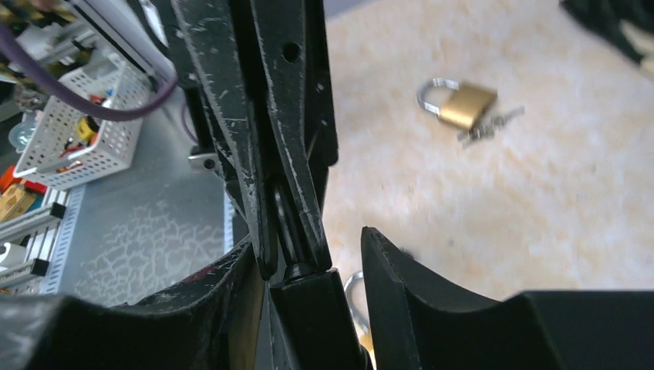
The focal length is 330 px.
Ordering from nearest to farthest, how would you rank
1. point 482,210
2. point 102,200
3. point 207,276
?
point 207,276 < point 482,210 < point 102,200

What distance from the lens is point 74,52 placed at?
1051 mm

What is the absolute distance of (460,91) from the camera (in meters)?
0.451

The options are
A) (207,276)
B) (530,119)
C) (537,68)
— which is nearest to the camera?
(207,276)

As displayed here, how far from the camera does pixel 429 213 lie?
0.408m

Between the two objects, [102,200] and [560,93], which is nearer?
[560,93]

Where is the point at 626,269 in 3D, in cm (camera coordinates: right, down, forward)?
(28.3, 7.8, 31.2)

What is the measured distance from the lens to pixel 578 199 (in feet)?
1.161

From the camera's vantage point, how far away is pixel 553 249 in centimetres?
34.1

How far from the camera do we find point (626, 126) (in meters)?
0.370

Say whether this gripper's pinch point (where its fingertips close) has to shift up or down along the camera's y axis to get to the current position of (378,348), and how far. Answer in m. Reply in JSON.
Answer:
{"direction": "down", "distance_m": 0.032}

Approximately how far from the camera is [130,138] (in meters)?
0.675

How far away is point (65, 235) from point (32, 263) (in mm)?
67

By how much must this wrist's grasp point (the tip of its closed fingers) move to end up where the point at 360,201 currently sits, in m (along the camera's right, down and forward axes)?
(0.049, -0.001, 0.300)

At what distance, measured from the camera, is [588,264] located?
0.325 m

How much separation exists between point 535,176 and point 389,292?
0.368 meters

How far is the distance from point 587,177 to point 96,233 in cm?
75.6

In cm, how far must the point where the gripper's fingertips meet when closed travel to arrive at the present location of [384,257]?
4.9

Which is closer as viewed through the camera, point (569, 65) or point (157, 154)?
point (569, 65)

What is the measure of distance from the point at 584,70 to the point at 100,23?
80.5 cm

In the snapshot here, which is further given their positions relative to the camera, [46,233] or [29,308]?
[46,233]

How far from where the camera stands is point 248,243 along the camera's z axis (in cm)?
11.7

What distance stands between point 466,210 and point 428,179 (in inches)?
2.45

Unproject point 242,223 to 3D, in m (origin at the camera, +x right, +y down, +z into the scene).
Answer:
(-0.126, 0.053, 0.496)

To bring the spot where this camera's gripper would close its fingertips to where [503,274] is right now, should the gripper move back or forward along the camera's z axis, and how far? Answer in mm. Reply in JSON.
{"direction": "forward", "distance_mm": 198}

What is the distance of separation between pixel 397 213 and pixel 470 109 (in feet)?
0.549

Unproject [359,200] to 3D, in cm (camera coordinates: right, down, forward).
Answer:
(4.4, 1.8, 45.0)
